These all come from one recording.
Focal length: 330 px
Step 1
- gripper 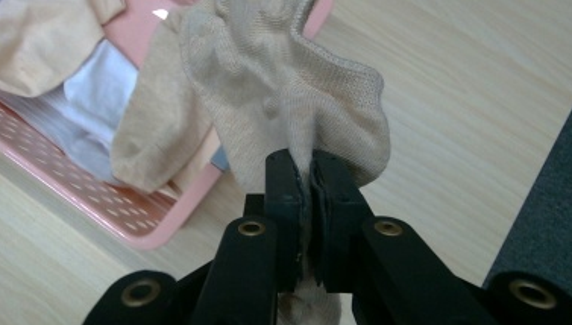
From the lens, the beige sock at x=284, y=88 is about 11.3cm away.
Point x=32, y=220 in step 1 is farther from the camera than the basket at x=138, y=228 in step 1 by 6.1cm.
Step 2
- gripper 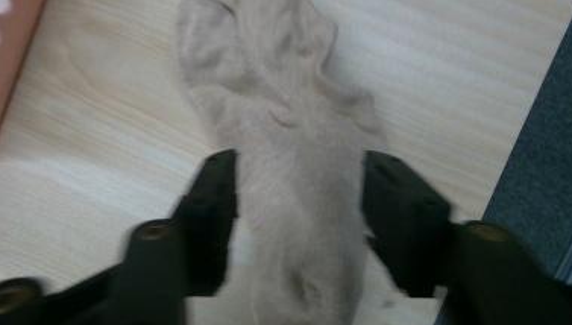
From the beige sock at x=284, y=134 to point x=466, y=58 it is 9.2cm.
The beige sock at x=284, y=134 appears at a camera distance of 14.4cm.
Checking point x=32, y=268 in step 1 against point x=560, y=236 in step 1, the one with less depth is point x=32, y=268 in step 1.
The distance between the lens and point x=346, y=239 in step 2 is 14.7cm.
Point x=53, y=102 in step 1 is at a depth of 27.6cm.
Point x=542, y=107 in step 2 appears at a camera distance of 76.8cm.
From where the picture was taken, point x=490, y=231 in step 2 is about 7.2cm away.
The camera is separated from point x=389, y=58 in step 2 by 15.4cm.
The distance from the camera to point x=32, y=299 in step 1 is 25.7cm.
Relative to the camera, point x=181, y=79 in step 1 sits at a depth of 27.2cm.
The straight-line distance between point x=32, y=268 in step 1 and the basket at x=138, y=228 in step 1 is 13.4cm.
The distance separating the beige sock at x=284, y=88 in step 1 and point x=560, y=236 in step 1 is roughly 113.0cm.
